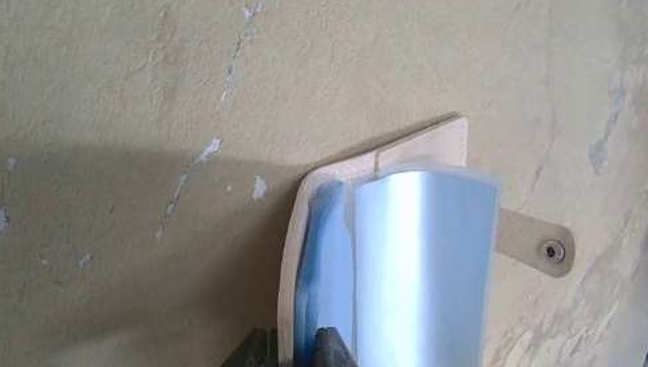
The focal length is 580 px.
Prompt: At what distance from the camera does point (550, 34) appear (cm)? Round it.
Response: around 27 cm

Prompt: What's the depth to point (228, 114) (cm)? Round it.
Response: around 15 cm

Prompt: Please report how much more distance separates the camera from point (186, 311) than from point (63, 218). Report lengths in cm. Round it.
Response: around 3 cm

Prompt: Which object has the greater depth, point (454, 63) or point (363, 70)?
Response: point (454, 63)

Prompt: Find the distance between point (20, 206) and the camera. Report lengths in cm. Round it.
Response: around 12 cm

